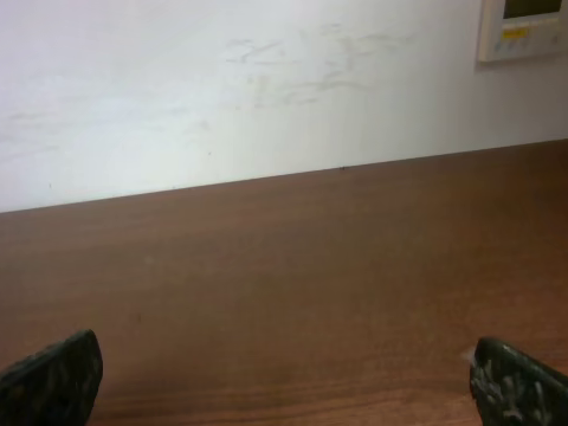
Question: What depth does the camera see pixel column 468, row 77 at?
Answer: The distance from the camera to pixel column 468, row 77 is 57.8 centimetres.

Question: Say the depth of pixel column 548, row 369.
Answer: Pixel column 548, row 369 lies at roughly 7.2 centimetres from the camera.

Question: How far is pixel column 379, row 230 from where the picture was taken?
Answer: From the viewpoint of this photo, pixel column 379, row 230 is 45.6 centimetres away.

Question: Give me the depth of pixel column 451, row 322.
Answer: Seen from the camera, pixel column 451, row 322 lies at a depth of 32.0 centimetres.

Question: Estimate how far from the lens pixel column 192, row 139 is.
Answer: Pixel column 192, row 139 is at a depth of 59.6 centimetres.

